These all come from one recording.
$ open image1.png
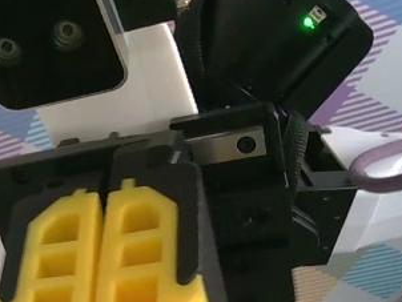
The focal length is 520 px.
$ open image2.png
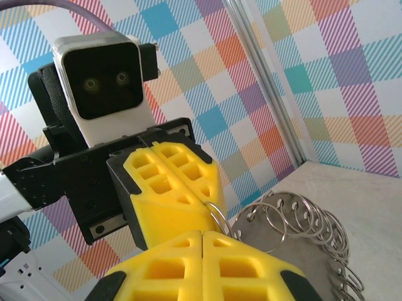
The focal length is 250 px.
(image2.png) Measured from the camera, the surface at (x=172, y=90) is 768 millimeters away.
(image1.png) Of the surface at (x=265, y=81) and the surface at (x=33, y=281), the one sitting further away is the surface at (x=265, y=81).
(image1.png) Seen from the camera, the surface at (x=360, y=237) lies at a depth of 296 millimeters.
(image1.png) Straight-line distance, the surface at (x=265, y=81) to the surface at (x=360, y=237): 119 millimeters.
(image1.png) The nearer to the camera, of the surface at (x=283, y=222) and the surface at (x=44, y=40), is the surface at (x=44, y=40).
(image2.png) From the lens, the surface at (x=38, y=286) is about 403 millimeters away.
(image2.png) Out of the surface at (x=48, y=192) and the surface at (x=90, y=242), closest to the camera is the surface at (x=90, y=242).
